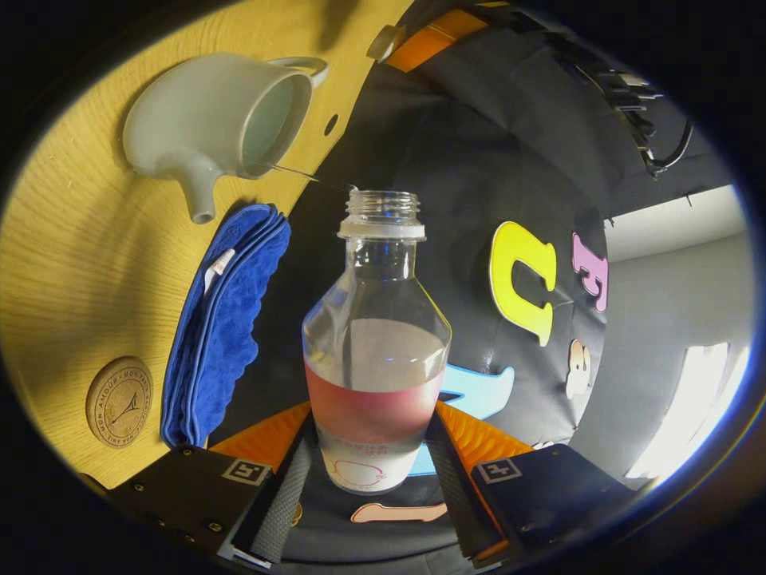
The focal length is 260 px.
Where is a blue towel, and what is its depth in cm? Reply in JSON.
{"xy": [215, 350], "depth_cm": 21.6}
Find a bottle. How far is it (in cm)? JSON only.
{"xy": [374, 326], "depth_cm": 8.0}
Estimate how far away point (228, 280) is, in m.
0.214
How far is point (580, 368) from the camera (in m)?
0.660
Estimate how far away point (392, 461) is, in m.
0.096
